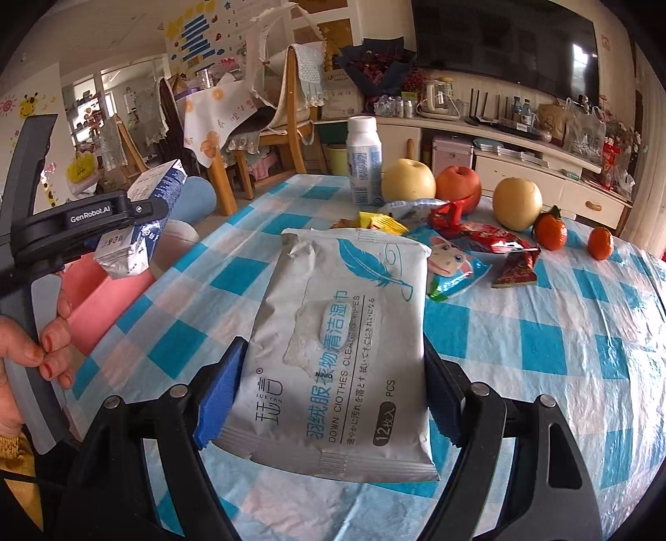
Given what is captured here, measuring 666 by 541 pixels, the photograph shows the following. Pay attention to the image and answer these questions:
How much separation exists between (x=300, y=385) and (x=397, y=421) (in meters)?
0.041

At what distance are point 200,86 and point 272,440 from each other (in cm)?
155.1

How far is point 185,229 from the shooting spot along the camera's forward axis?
0.380 metres

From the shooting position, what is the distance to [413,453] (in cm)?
7.5

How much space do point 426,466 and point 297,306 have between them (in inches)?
3.57

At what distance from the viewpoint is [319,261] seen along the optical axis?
0.133m

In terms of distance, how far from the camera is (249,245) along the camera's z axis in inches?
13.04

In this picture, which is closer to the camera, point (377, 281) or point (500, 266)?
point (377, 281)

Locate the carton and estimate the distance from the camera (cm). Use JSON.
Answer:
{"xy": [143, 229], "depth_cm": 16.2}

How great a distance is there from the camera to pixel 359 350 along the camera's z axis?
0.102m

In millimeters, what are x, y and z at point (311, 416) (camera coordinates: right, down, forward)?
(-7, 56, 87)

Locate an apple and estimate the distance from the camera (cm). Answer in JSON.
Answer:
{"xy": [457, 183], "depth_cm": 30.7}

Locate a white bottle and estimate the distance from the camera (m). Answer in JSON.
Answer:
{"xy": [365, 160], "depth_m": 0.333}

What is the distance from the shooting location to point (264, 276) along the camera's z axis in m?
0.279

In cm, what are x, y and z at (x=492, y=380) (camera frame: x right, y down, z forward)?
(12.9, 8.5, 15.7)

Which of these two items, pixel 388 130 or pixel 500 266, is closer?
pixel 500 266

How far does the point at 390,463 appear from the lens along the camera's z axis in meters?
0.074

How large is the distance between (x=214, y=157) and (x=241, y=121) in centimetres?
24.8

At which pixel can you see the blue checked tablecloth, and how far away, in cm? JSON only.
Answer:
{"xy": [540, 354], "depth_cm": 16.0}

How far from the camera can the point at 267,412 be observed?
8.8 cm

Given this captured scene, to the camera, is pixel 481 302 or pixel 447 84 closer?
pixel 481 302
